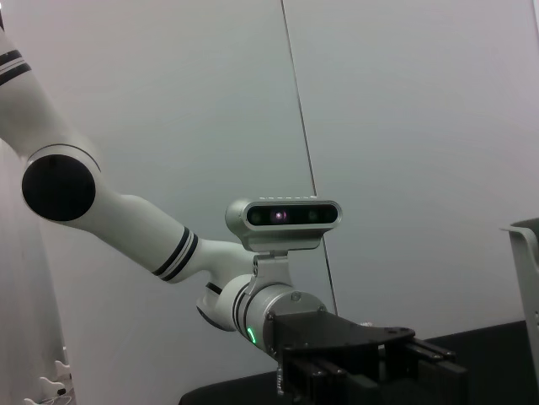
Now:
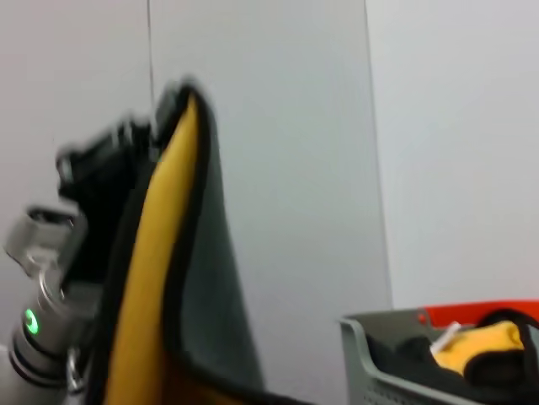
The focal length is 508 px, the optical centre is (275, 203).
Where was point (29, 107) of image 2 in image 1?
[179, 64]
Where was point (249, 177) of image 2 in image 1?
[392, 92]
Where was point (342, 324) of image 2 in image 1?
[511, 232]
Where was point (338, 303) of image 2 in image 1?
[505, 209]
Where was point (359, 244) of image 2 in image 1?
[524, 144]
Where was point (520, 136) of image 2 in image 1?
out of view
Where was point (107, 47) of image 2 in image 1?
out of view
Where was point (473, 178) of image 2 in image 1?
out of view
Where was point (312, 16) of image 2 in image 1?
out of view
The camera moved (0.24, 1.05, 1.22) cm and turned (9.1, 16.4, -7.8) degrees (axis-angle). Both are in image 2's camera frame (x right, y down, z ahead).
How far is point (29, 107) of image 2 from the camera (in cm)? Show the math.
Match in image 1: (179, 64)
Lens distortion: small
Without the rotation = (179, 64) rotated by (-9.1, -16.4, 7.8) degrees = (38, 116)
Parallax in x = 38 - 29 = 9 px, too small to triangulate
Estimated depth ≈ 68.9 cm
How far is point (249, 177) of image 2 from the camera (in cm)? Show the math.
Match in image 1: (392, 92)
Lens distortion: small
Without the rotation = (392, 92) rotated by (-9.1, -16.4, 7.8) degrees = (252, 183)
Parallax in y = 183 - 177 = 6 px, too small to triangulate
Estimated depth ≈ 81.2 cm
